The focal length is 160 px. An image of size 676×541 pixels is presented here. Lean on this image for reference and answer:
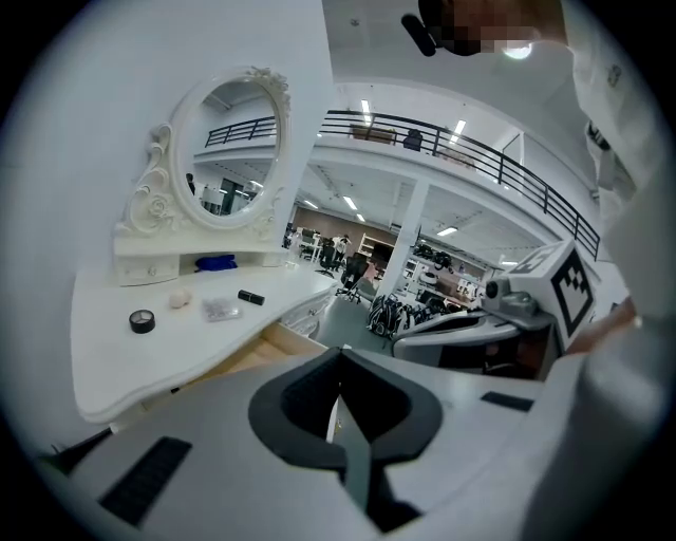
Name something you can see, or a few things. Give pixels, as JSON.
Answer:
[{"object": "oval mirror", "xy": [235, 149]}]

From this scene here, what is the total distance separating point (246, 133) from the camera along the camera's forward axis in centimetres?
309.4

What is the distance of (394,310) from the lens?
2020 millimetres

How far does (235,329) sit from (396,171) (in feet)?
9.88

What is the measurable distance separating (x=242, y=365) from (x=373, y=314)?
190.2cm

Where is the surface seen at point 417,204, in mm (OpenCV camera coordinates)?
(1336, -1079, 2329)

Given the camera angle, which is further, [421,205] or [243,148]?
[243,148]

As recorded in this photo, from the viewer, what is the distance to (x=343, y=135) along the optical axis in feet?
8.93

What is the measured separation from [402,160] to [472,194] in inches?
51.83

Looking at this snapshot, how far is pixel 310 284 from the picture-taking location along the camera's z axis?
0.72 m

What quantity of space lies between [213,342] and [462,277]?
10.689ft

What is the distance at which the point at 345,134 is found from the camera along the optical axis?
2710 mm

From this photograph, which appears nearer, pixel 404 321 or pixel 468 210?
pixel 404 321

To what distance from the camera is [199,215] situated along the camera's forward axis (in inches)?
17.19

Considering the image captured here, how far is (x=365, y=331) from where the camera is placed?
6.781 feet

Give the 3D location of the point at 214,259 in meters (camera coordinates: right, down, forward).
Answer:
(-0.462, -0.042, 0.524)

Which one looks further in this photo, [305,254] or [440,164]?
[305,254]

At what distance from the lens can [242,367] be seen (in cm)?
34.1
